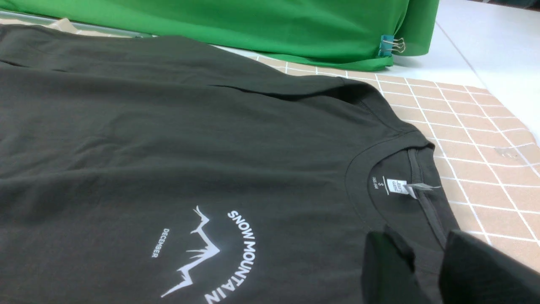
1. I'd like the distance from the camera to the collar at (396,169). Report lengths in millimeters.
305 mm
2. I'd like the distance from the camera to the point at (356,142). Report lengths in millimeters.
330 mm
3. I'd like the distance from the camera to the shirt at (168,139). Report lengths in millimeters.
300 mm
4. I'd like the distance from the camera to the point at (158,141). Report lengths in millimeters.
296 mm
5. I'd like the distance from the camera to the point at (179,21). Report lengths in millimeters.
540 mm
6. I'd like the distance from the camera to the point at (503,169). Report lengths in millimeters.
350 mm
